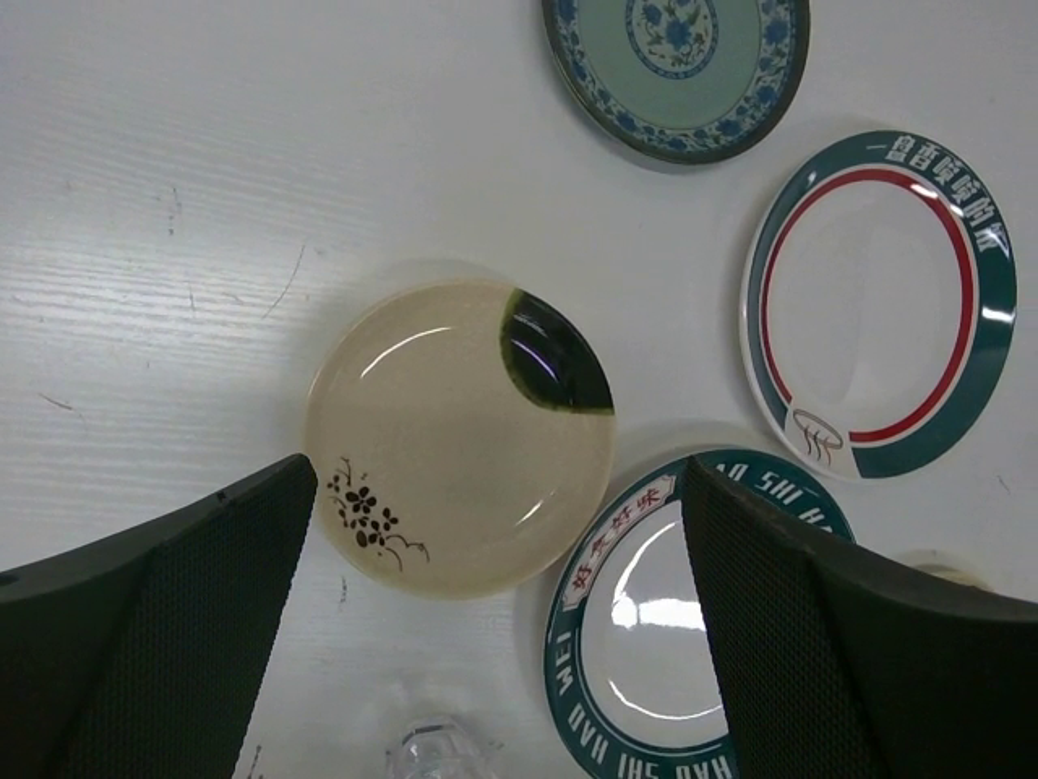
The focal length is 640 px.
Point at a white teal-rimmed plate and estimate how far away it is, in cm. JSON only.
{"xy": [878, 312], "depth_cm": 37.6}
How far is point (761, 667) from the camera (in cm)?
9.7
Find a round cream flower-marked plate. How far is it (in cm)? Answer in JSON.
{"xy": [459, 414], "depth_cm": 30.7}
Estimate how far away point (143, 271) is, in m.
0.266
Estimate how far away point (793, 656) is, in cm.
8.5
